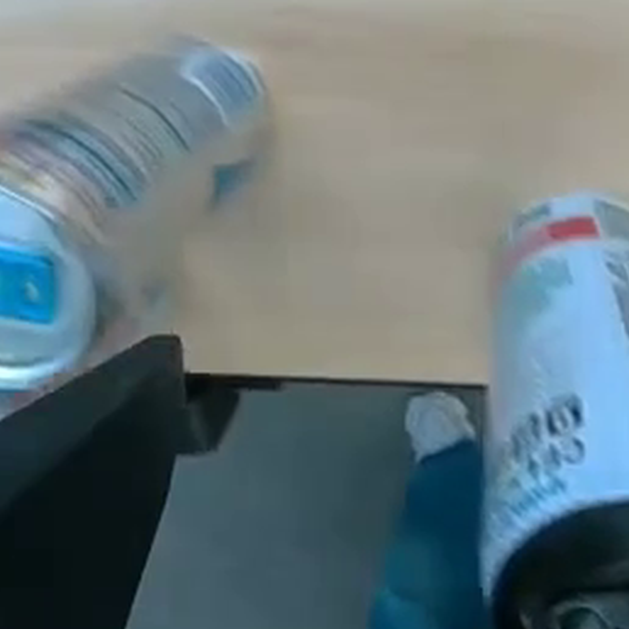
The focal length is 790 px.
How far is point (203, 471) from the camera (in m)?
0.468
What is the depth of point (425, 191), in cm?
28.4
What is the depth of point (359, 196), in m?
0.288
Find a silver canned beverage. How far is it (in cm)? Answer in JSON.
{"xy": [28, 230], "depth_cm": 16.1}
